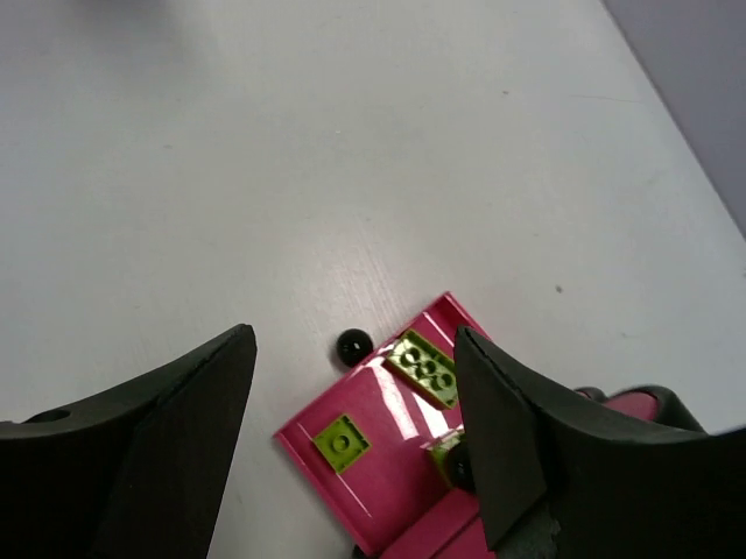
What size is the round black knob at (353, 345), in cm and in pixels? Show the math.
True span ~ 2.8 cm
Edge pixels: (340, 358), (366, 333)
Apparent span = sqrt((366 - 340)**2 + (358 - 333)**2) = 36 px
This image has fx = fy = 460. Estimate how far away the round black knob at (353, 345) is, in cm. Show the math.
Depth = focal length * true span / apparent span = 460 * 2.8 / 36 = 35.8 cm
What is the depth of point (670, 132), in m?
0.48
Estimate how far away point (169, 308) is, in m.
0.37
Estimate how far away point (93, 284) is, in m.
0.37
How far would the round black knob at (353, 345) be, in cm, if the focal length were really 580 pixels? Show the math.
Depth = focal length * true span / apparent span = 580 * 2.8 / 36 = 45.1 cm
